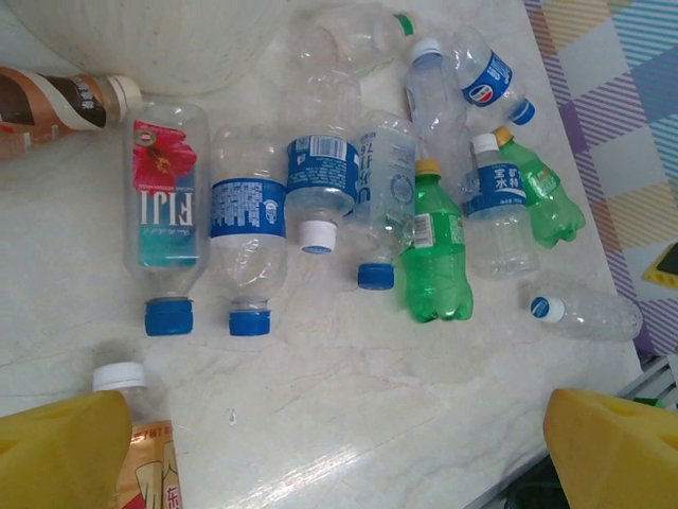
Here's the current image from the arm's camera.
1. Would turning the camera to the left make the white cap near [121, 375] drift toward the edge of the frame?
no
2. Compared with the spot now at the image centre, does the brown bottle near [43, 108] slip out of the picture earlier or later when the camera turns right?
earlier
